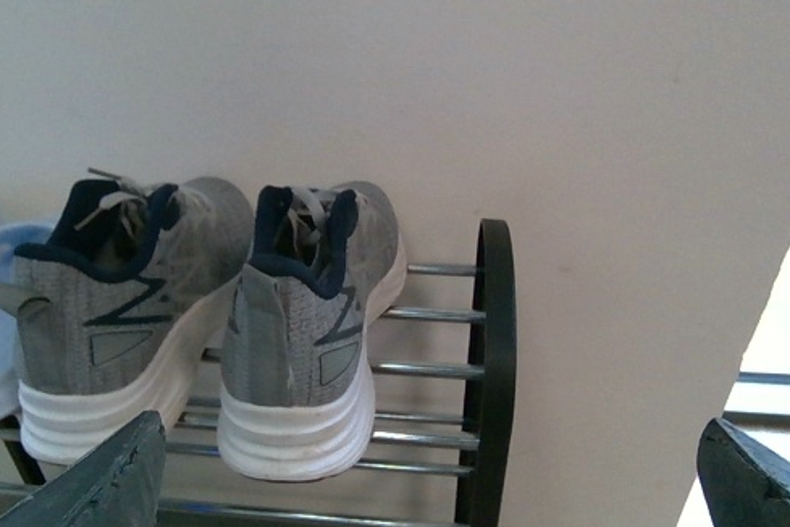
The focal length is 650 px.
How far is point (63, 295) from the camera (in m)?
0.323
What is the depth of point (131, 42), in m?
0.506
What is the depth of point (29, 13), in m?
0.501
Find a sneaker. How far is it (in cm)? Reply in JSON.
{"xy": [302, 395], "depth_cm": 32.1}
